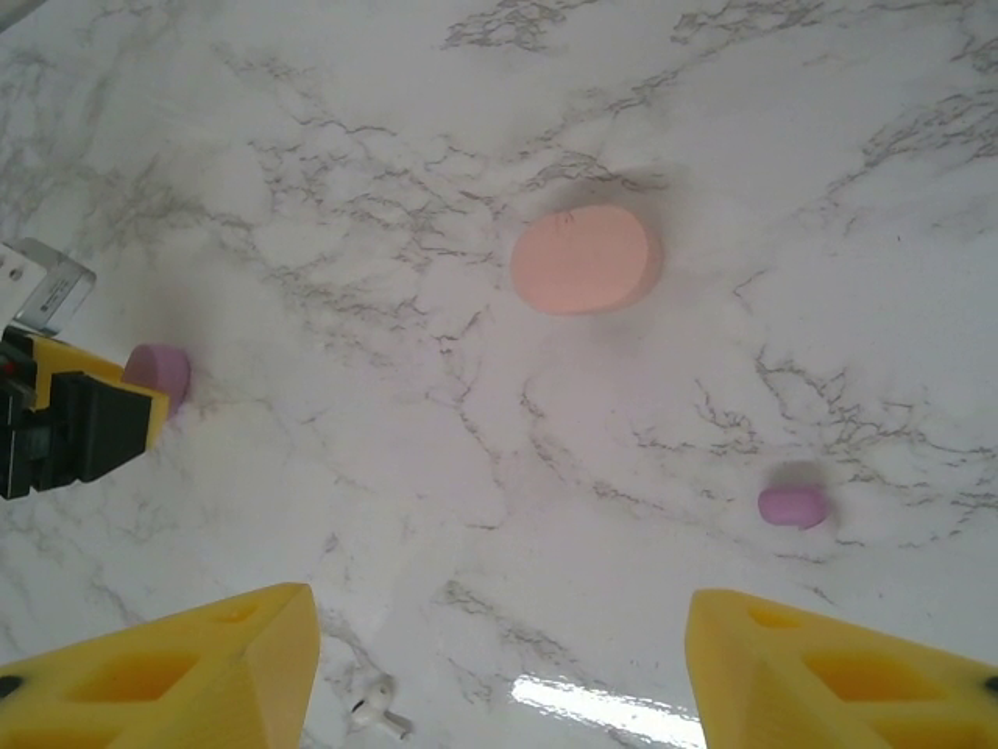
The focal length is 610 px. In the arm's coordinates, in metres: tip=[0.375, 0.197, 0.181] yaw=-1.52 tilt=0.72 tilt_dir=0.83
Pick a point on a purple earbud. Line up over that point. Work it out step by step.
Purple earbud: pixel (789, 504)
Going straight down, the gripper lands at: (732, 480)
Gap right in the picture: about 0.022 m
Gap up in the picture: about -0.006 m
Picture right, in the arm's axes = (cos(yaw), sin(yaw)) = (cos(-1.52), sin(-1.52)) = (0.051, -0.999)
Picture up, in the arm's axes = (-sin(yaw), cos(yaw)) = (0.999, 0.051)
Move = gap right * picture right + gap up * picture up = 0.022 * (0.051, -0.999) + (-0.006) * (0.999, 0.051) = (-0.005, -0.022) m
New position = tip + move = (0.375, 0.197) + (-0.005, -0.022) = (0.370, 0.175) m
Length of the move = sqrt((-0.005)^2 + (-0.022)^2) = 0.023 m
Lined up before the move (within 0.02 m)? 0.023 >= 0.02, so no
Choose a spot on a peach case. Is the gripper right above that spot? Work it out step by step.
Peach case: pixel (585, 258)
Going straight down, the gripper lands at: (732, 480)
Gap right in the picture: about -0.047 m
Gap up in the picture: about 0.085 m
Picture right, in the arm's axes = (cos(yaw), sin(yaw)) = (cos(-1.52), sin(-1.52)) = (0.051, -0.999)
Picture up, in the arm's axes = (-sin(yaw), cos(yaw)) = (0.999, 0.051)
Move = gap right * picture right + gap up * picture up = -0.047 * (0.051, -0.999) + 0.085 * (0.999, 0.051) = (0.083, 0.051) m
New position = tip + move = (0.375, 0.197) + (0.083, 0.051) = (0.458, 0.248) m
Length of the move = sqrt(0.083^2 + 0.051^2) = 0.097 m
Lined up (within 0.02 m)? 0.097 >= 0.02, so no
